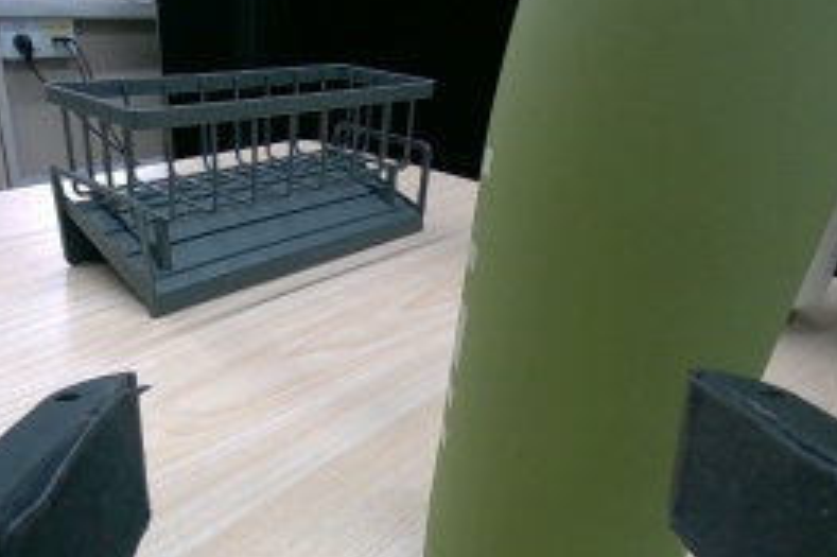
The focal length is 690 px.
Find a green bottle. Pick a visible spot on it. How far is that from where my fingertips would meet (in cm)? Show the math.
Where the fingertips would meet: at (415, 402), depth: about 11.4 cm
Green bottle: at (685, 84), depth: about 11.2 cm
Forward = object depth - fingertip depth = 11.2 - 11.4 = -0.2 cm
Right of the fingertips: about 4.4 cm
Down from the fingertips: about -5.2 cm
Distance = sqrt(forward^2 + right^2 + down^2) = sqrt((-0.2)^2 + 4.4^2 + (-5.2)^2) = 6.8 cm
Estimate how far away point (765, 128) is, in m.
0.112
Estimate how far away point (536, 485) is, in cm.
15.5
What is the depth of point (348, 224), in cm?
45.7
